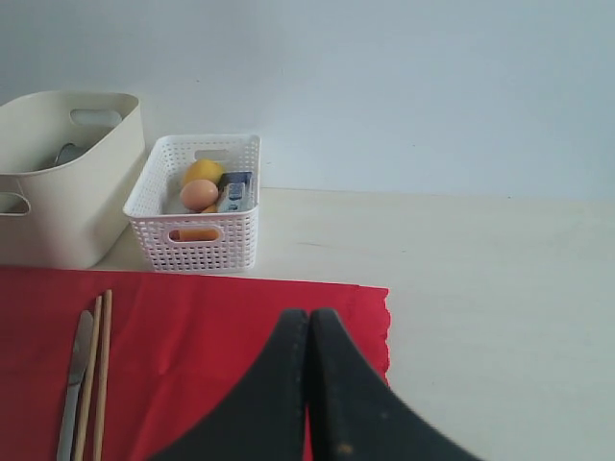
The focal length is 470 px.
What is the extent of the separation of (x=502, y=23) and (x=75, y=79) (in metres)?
0.57

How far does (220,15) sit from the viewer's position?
60.2cm

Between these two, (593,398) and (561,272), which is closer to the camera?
(593,398)

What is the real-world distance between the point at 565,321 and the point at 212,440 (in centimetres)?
52.3

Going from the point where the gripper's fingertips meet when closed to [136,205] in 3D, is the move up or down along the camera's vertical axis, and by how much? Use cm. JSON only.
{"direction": "up", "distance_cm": 4.2}

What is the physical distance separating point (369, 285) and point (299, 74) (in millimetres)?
294

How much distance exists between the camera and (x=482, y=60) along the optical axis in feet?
1.96

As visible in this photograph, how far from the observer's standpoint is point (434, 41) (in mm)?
589

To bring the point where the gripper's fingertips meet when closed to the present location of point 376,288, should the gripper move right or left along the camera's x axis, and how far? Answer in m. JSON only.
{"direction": "right", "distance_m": 0.075}

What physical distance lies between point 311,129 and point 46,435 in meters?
0.47

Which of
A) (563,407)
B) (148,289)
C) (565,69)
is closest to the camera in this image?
(563,407)

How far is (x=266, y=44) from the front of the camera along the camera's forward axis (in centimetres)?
61.6

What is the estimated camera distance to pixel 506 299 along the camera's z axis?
524 millimetres

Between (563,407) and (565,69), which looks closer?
(563,407)

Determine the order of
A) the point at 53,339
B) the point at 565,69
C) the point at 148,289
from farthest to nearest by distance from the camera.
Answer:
the point at 565,69
the point at 148,289
the point at 53,339

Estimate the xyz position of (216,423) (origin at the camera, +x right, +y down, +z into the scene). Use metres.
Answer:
(-0.013, 0.031, 0.070)

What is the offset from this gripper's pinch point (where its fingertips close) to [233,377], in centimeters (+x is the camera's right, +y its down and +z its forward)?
(-6.7, 11.8, 31.5)

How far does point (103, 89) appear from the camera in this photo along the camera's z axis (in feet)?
2.23

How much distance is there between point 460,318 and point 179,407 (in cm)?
29.2

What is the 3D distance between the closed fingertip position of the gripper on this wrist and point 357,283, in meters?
0.43

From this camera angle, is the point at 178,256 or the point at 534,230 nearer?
the point at 178,256

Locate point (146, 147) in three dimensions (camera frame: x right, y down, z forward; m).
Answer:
(-0.241, -0.098, 0.723)

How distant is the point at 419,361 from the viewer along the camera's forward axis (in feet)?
1.49

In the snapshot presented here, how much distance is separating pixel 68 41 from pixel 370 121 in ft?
1.39

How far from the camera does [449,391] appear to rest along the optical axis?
42.7 centimetres

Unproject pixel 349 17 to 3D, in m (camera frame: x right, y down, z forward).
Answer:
(0.054, -0.239, 0.585)

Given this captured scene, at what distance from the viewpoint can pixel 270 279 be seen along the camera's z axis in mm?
525
